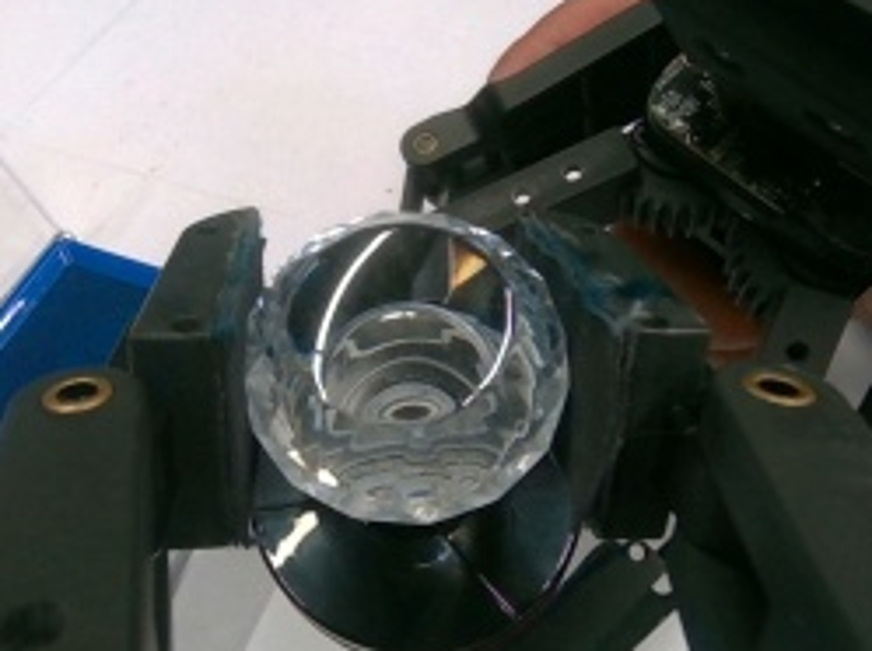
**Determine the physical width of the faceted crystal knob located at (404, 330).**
3.7 centimetres

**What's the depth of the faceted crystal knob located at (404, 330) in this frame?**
9.2 centimetres

